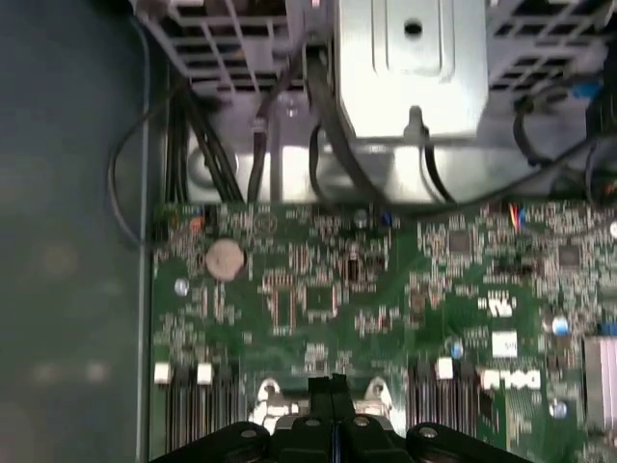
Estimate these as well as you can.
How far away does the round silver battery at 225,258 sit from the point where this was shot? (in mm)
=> 196 mm.
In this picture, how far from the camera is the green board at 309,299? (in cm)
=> 20.0 cm.
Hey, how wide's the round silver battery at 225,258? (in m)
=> 0.020 m.
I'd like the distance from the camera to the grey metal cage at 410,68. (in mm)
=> 123 mm.
